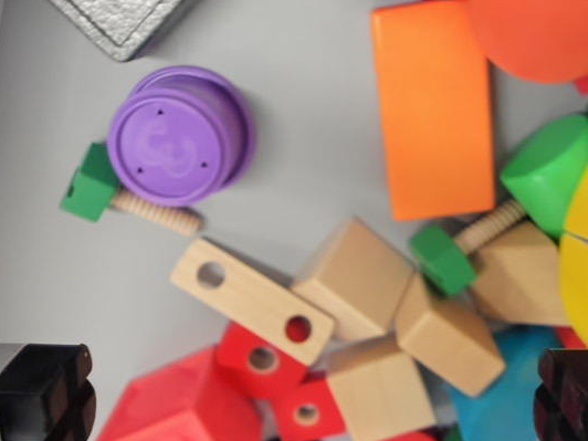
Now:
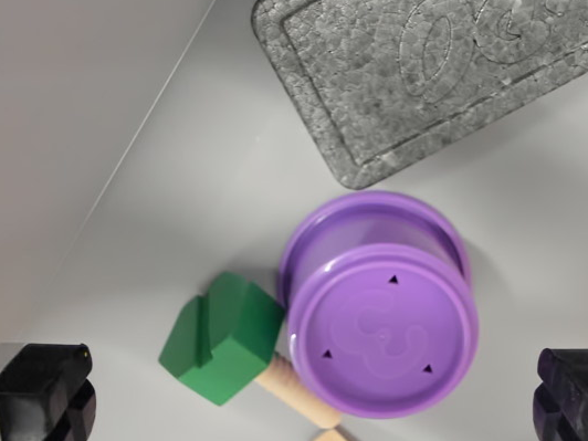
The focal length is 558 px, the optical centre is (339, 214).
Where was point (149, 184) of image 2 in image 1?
[24, 100]
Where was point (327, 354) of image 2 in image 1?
[140, 170]
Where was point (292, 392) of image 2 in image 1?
[154, 214]
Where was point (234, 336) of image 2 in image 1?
[82, 171]
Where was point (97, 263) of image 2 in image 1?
[12, 161]
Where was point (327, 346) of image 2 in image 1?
[138, 165]
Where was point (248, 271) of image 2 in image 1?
[105, 143]
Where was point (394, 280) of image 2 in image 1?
[160, 112]
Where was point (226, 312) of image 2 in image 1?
[83, 164]
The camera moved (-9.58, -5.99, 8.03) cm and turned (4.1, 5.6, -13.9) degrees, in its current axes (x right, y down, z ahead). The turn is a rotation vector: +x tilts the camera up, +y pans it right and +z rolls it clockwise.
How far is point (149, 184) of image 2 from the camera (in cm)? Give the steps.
In image 1: (24, 100)
Lens distortion: small
Corrected for the turn = (24, 100) rotated by (-4.1, -5.6, 13.9) degrees = (-11, 53)
Disparity in x = -11 - 149 = -160 px
Pixels from centre = -11 - 339 = -350 px
Depth = (focal length * move right - pixels from centre * move ahead) / disparity = (558 * (-9.58) - (-350) * 8.03) / (-160) = (-5345.64 - (-2810.5)) / (-160) = -2535.14 / (-160) = 15.8 cm
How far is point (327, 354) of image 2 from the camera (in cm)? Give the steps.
In image 1: (140, 170)
Lens distortion: small
Corrected for the turn = (140, 170) rotated by (-4.1, -5.6, 13.9) degrees = (90, 154)
Disparity in x = 90 - 327 = -237 px
Pixels from centre = 90 - 339 = -249 px
Depth = (focal length * move right - pixels from centre * move ahead) / disparity = (558 * (-9.58) - (-249) * 8.03) / (-237) = (-5345.64 - (-1999.47)) / (-237) = -3346.17 / (-237) = 14.1 cm
